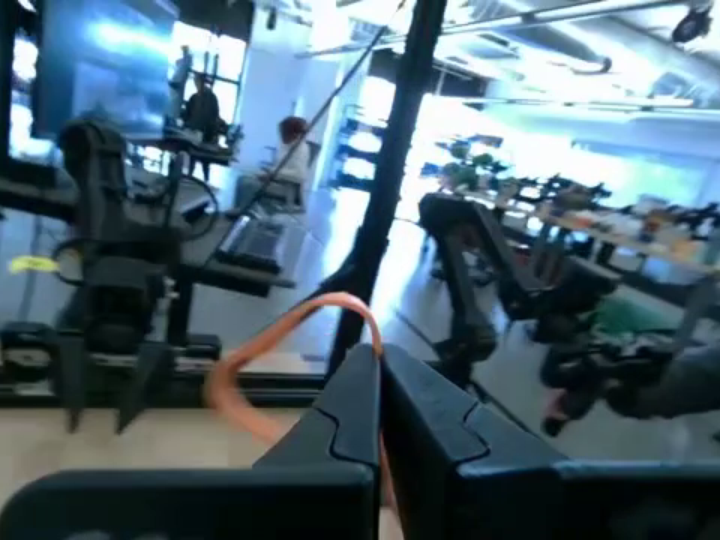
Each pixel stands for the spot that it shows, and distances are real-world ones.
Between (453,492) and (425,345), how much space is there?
10.597ft

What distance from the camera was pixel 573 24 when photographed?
5.010m

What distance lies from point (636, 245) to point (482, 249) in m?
3.103

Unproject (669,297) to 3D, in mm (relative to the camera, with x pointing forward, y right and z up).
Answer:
(3594, 2203, -199)

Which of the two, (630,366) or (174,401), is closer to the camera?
(174,401)

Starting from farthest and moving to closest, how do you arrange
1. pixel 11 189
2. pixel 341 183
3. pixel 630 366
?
1. pixel 341 183
2. pixel 11 189
3. pixel 630 366

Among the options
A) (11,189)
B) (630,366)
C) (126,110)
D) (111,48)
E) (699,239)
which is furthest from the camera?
(699,239)

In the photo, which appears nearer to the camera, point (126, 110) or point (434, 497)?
point (434, 497)

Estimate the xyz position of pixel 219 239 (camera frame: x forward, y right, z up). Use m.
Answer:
(1.312, -0.386, 0.084)

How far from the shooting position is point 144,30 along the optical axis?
4.464 ft

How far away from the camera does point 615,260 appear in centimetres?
376.7

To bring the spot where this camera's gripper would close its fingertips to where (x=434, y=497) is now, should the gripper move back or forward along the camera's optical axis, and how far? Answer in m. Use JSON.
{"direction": "back", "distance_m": 0.042}

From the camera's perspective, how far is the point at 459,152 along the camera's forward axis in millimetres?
4992

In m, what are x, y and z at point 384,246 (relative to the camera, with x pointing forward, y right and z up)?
(0.709, 0.034, 0.034)

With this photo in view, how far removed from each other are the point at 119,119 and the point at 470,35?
4.657m

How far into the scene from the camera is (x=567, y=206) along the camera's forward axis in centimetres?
428.1

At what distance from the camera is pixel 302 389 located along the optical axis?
0.803 meters

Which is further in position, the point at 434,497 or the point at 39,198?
the point at 39,198

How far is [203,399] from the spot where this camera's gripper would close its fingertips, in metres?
0.660

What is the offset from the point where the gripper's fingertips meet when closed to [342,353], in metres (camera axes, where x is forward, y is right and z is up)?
(0.657, -0.031, -0.111)

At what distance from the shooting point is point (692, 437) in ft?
10.088

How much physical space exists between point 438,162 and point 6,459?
4777 millimetres

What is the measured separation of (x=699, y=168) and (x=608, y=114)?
3.309ft

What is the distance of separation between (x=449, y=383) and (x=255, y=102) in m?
5.313

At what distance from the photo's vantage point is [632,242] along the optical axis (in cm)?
350.0

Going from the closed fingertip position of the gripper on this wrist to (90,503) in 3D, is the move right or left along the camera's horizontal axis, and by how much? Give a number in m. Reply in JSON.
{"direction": "left", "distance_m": 0.022}

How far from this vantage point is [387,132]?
654 mm
